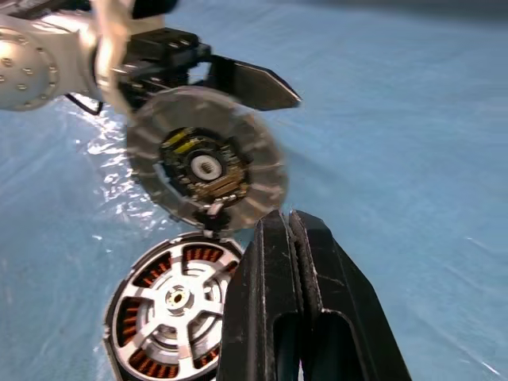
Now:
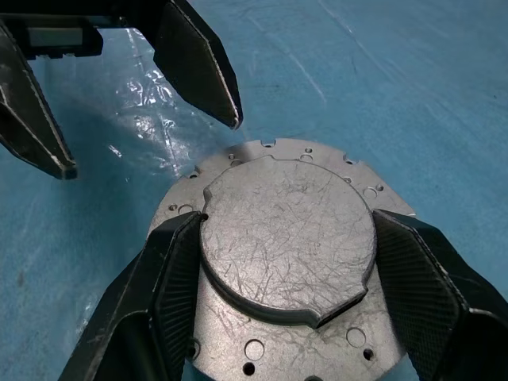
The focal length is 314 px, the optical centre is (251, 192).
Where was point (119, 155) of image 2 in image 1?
[100, 238]
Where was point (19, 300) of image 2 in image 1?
[62, 342]
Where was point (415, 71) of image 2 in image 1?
[277, 113]
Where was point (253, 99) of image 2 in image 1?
hidden
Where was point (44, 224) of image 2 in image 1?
[65, 296]
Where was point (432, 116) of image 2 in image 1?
[290, 140]
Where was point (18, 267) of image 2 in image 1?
[56, 325]
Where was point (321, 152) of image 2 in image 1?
hidden
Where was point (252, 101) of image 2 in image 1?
hidden
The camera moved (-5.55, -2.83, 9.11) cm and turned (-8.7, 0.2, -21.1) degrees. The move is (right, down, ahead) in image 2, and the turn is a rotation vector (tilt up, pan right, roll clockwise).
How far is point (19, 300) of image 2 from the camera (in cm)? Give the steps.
Same point in image 1: (62, 342)
Lens distortion: small
Without the rotation = (62, 342) rotated by (8.7, -0.2, 21.1) degrees = (37, 215)
Shift in y = 215 - 300 = -85 px
Pixels from centre = 215 - 192 = 23 px
Depth = (focal length × move down - pixels from centre × move ahead) / shift = (314 × (-2.83) - 23 × 9.11) / (-85) = (-888.62 - 209.53) / (-85) = -1098.15 / (-85) = 12.9 cm
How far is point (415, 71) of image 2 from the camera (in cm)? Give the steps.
Same point in image 1: (277, 113)
Lens distortion: small
Without the rotation = (277, 113) rotated by (8.7, -0.2, 21.1) degrees = (314, 77)
Shift in x = 314 - 415 = -101 px
Pixels from centre = 314 - 251 = 63 px
Depth = (focal length × move right - pixels from centre × move ahead) / shift = (314 × (-5.55) - 63 × 9.11) / (-101) = (-1742.7 - 573.93) / (-101) = -2316.63 / (-101) = 22.9 cm
